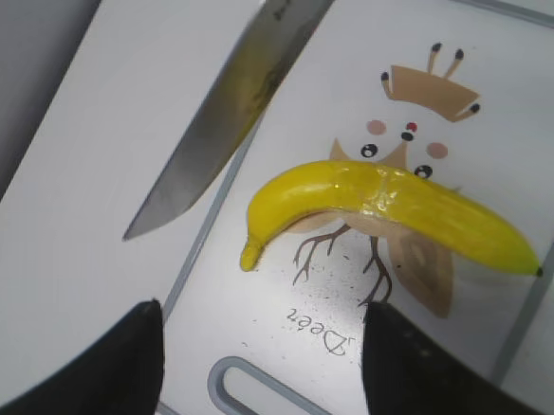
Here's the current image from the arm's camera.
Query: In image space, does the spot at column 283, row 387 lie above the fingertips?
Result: no
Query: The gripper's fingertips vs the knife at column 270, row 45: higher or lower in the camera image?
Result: lower
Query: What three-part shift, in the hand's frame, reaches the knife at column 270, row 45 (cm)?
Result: 1.0 cm right, 6.9 cm up, 27.5 cm forward
